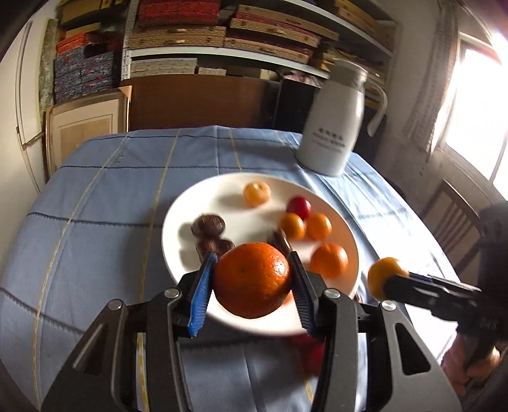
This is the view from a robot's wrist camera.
Give me the width of the orange at <251, 275>, please. In inches, please. Reply in plain English.

It measures about 1.6 in.

Which one is closer to the lens, the white oval plate or the white thermos jug, in this image? Reply in plain English.

The white oval plate is closer to the camera.

Is the cloth at <87, 245> or is the orange at <251, 275> the farther one from the camera? Reply in plain English.

The cloth.

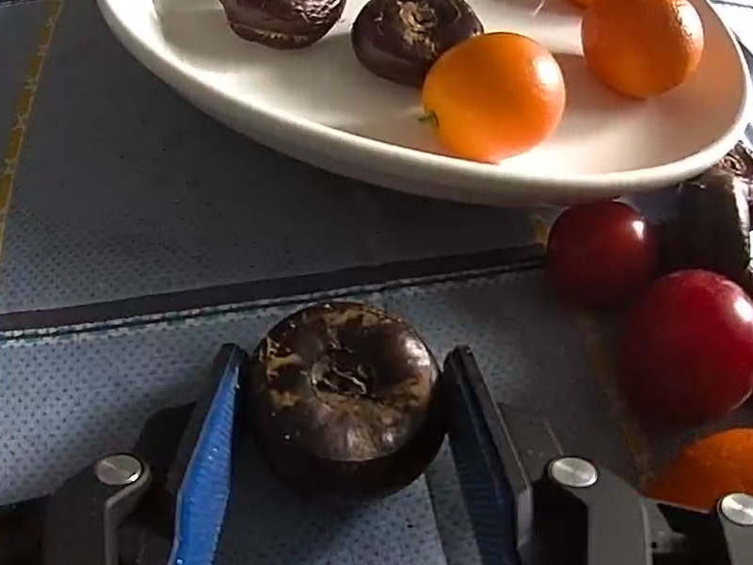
Give me the width of the dark fruit at <341, 384>, please. In inches, please. Reply in plain English.

It measures about 1.4 in.

Which one is closer to the lens, the dark fruit at <341, 384> or the orange at <644, 36>, in this image? Reply in plain English.

The dark fruit is closer to the camera.

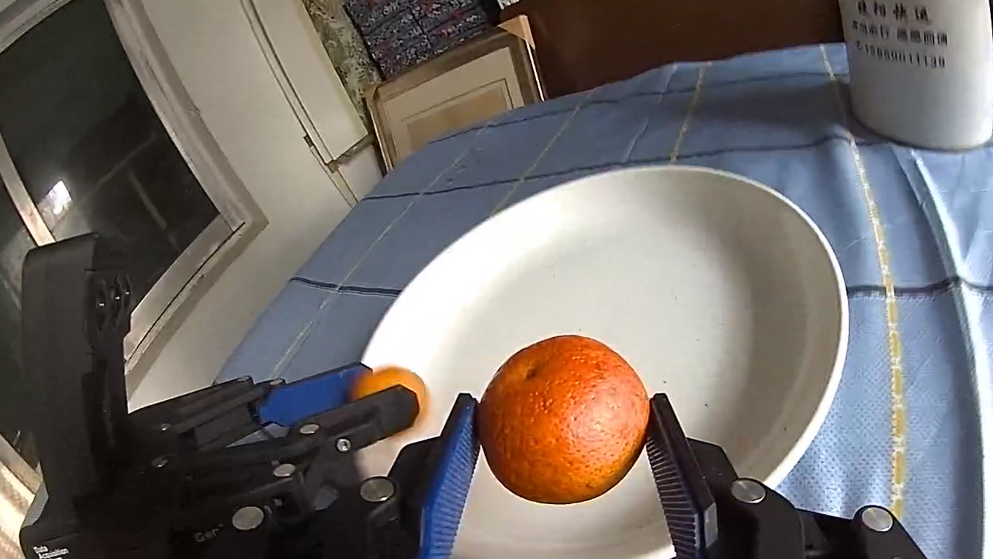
Which one is closer to the lens, the orange at <566, 408> or the white plate, in this image? Reply in plain English.

The orange is closer to the camera.

